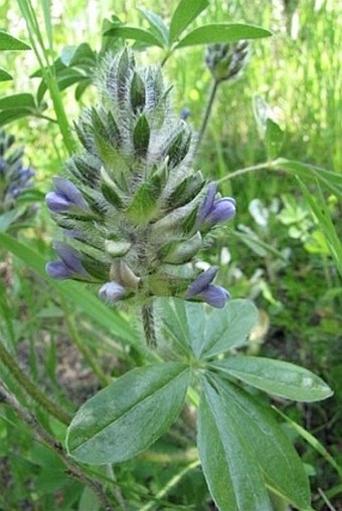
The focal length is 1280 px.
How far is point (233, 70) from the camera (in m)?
0.521
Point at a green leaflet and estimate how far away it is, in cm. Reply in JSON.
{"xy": [128, 414], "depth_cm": 34.8}
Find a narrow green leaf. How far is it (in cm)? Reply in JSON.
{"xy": [268, 444], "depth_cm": 36.0}
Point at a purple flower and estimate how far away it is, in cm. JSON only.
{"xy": [208, 289], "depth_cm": 34.8}
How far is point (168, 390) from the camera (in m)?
0.360
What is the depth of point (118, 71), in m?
0.351
